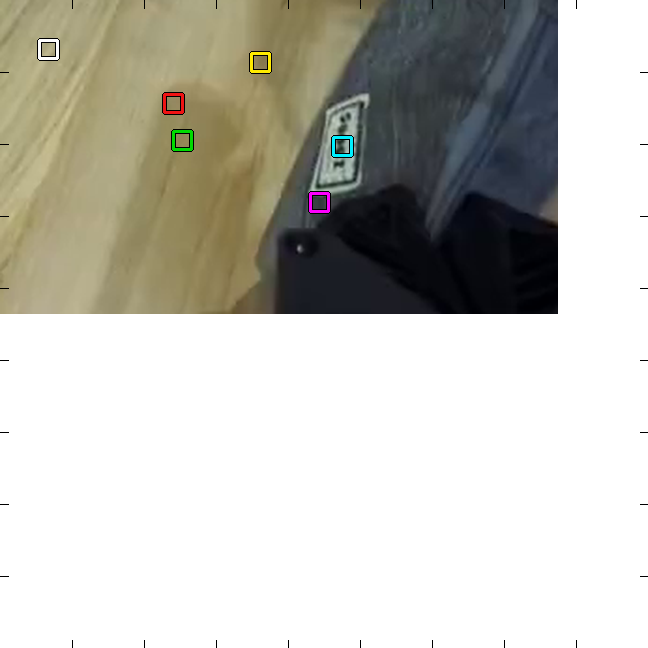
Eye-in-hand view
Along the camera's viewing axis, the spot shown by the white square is 11 inches out.
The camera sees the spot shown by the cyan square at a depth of 9 inches.
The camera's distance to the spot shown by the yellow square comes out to 12 inches.
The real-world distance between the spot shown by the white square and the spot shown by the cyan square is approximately 6 inches.
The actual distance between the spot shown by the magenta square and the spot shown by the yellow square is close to 4 inches.
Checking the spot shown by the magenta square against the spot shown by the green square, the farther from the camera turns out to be the spot shown by the green square.
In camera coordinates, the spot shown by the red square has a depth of 11 inches.
